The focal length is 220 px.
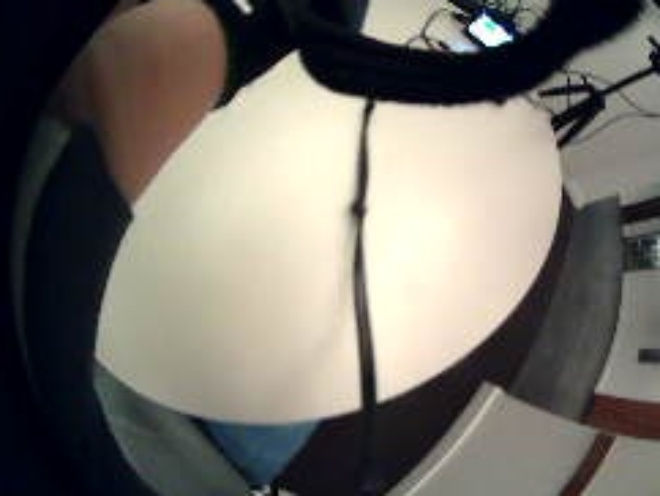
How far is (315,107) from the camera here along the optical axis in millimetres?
198

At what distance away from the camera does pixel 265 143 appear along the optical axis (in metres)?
0.187

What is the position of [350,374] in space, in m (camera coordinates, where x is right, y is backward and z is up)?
(0.014, -0.173, -0.109)

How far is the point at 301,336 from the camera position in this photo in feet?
0.572

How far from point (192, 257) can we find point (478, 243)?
0.902 ft

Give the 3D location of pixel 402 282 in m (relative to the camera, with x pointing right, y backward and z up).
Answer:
(0.063, -0.188, -0.030)

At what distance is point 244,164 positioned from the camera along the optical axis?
0.183 meters

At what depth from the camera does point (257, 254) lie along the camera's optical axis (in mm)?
176

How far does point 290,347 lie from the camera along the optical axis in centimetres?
17.2

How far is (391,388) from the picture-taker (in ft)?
0.561

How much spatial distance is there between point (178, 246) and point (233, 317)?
0.246 feet

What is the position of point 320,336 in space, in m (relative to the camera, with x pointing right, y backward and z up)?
(-0.009, -0.175, -0.072)

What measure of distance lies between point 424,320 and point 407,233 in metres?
0.082

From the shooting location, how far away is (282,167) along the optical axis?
0.186 meters

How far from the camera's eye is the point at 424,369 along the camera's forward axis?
0.176 metres

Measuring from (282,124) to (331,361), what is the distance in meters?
0.219

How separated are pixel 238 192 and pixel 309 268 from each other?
8.9 cm

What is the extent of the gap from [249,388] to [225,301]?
8.0 centimetres
